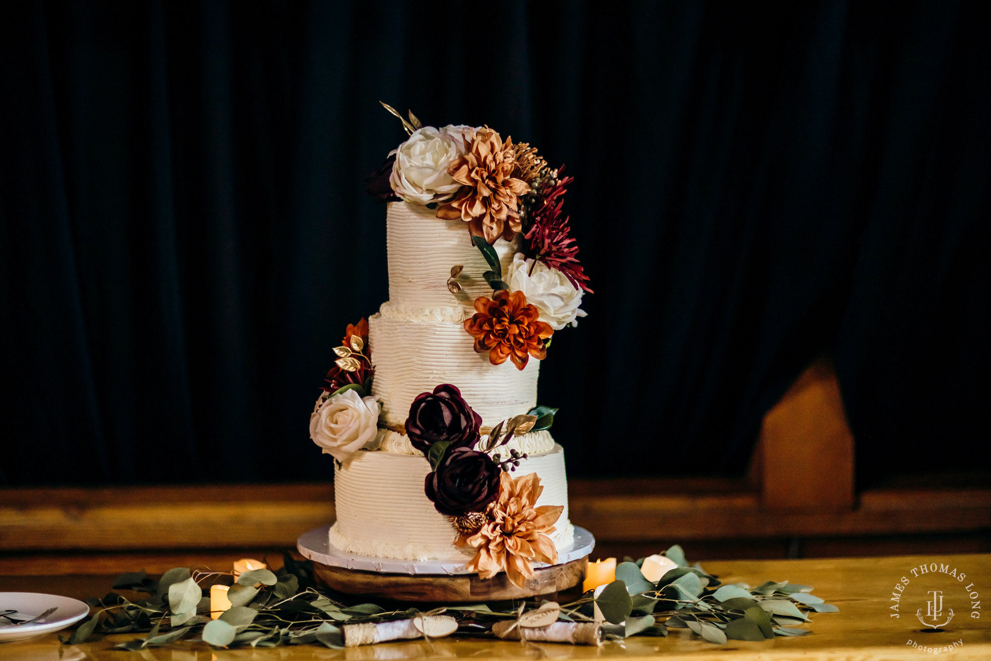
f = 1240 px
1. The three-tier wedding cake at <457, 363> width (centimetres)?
That'd be about 22.1 cm.
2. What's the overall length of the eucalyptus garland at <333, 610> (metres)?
I'd put the eucalyptus garland at <333, 610> at 0.850 m.
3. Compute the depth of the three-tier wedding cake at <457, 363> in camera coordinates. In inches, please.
That's 54.1 in.
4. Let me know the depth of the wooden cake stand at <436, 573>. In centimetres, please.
132.2 cm from the camera.
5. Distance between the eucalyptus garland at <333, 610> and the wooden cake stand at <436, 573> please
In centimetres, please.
Straight line: 12.4 cm.
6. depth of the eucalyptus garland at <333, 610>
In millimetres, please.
That's 1346 mm.
